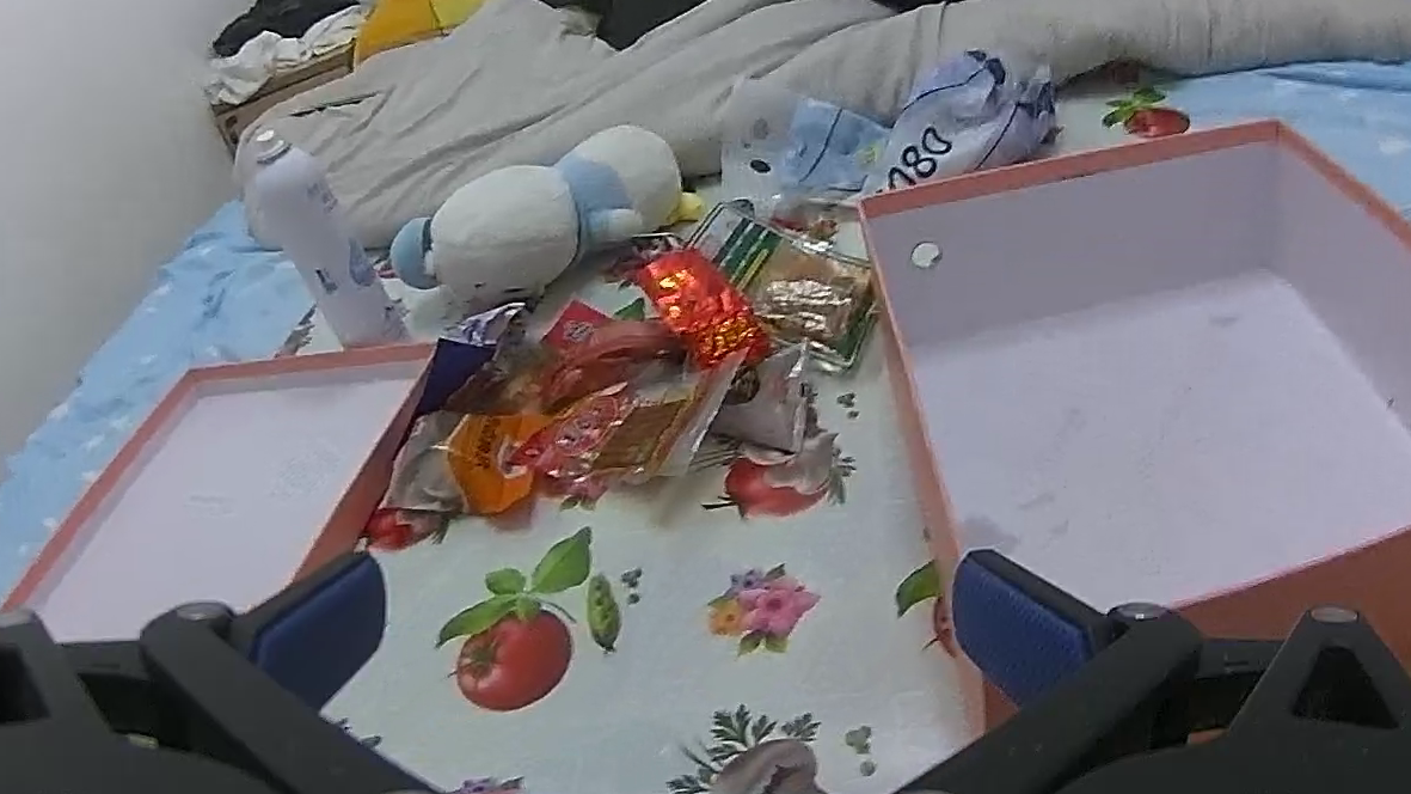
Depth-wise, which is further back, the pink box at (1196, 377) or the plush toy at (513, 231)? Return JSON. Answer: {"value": "plush toy"}
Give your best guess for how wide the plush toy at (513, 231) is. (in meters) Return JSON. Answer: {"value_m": 0.10}
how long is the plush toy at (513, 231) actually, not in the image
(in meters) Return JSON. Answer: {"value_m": 0.26}
